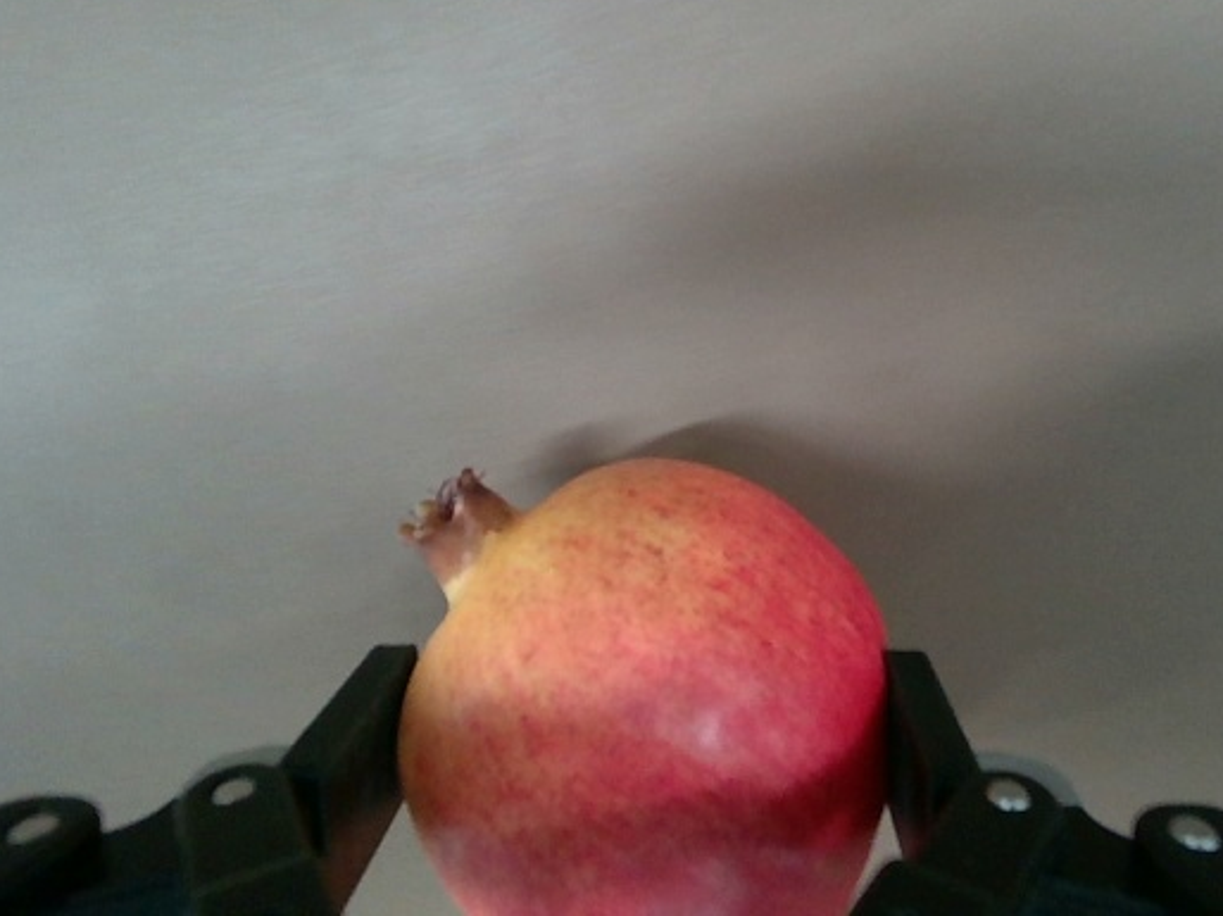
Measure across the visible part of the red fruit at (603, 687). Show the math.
True size ≈ 7.0 cm
Edge pixels: (410, 687), (883, 687)
Size in the image = 883 - 410 = 473 px
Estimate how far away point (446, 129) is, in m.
0.17
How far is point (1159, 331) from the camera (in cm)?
16.9
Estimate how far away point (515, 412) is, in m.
0.18
